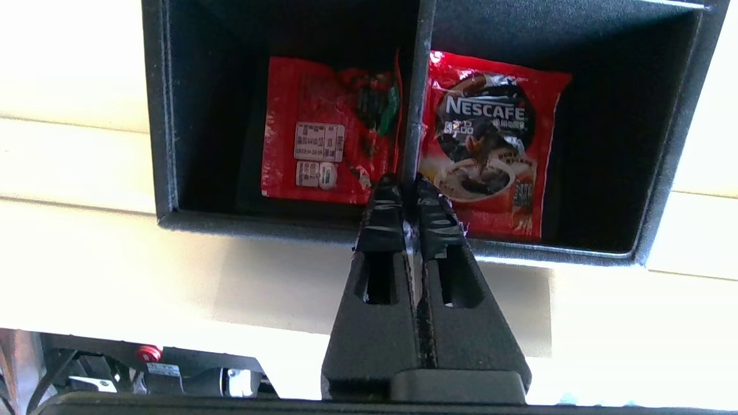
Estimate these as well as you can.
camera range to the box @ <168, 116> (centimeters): 11.9
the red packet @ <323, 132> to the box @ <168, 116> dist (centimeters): 6.4
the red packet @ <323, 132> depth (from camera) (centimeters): 16.6
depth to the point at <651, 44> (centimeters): 12.1
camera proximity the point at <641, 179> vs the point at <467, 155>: point at <641, 179>
